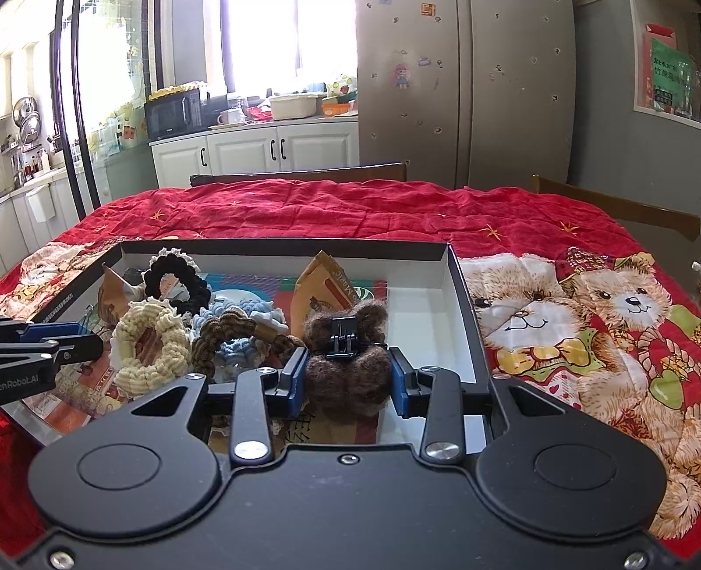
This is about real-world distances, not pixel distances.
What is the direct line distance between pixel (377, 69) and pixel (494, 164)?
59.5 centimeters.

What is the direct line distance between pixel (510, 294) and pixel (193, 470)?
25.1 centimeters.

What is the direct line distance between pixel (119, 175) and pixel (485, 196)?
210.5 centimeters.

